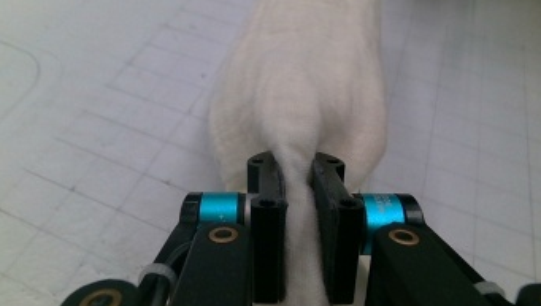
the spot at pixel (x=113, y=157) distance from the spot at pixel (x=154, y=154) (metres):
0.019
the spot at pixel (x=38, y=186) distance from the spot at pixel (x=57, y=116) (metres):
0.040
the spot at pixel (x=10, y=232) distance from the spot at pixel (x=495, y=246) (metres):
0.201
estimated depth of the spot at pixel (x=113, y=157) (metres):
0.157
depth of the spot at pixel (x=10, y=232) (metres):
0.133
nearer item, the spot at pixel (x=57, y=116) vs the spot at pixel (x=38, y=186):
spot at pixel (x=38, y=186)
the spot at pixel (x=154, y=154) vs the spot at pixel (x=86, y=19) farther:
spot at pixel (x=86, y=19)
